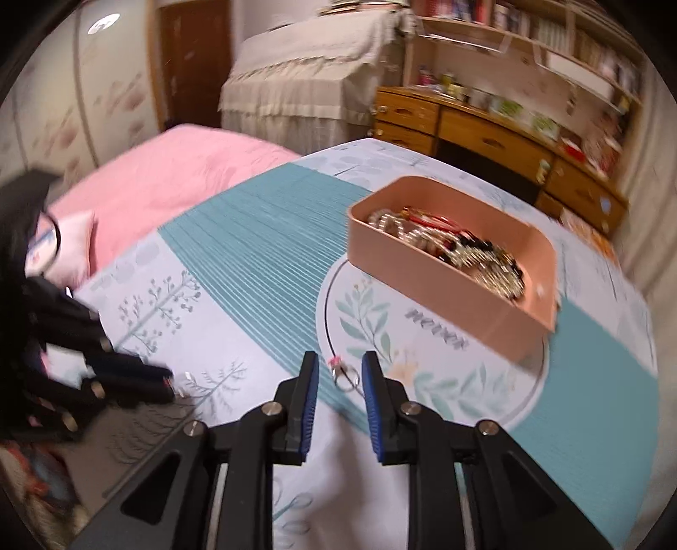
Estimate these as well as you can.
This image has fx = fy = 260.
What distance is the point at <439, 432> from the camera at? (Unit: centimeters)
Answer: It's roughly 6.6 cm from the lens.
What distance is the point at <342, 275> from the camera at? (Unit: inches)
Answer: Its depth is about 8.5 in.
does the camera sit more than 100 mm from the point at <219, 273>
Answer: yes
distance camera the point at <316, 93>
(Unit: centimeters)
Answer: About 105.8 cm.
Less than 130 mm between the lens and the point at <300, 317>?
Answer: no
